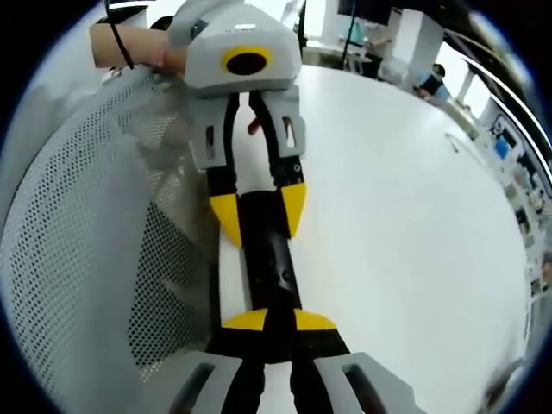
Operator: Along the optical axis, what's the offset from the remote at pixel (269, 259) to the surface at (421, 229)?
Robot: 4 centimeters
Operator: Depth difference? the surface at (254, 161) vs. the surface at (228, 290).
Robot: 7 centimeters
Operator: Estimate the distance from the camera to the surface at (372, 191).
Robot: 20 centimeters
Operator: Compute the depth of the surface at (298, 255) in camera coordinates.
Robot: 16 centimeters
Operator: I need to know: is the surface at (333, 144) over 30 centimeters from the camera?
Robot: no
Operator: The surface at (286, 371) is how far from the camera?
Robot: 11 centimeters
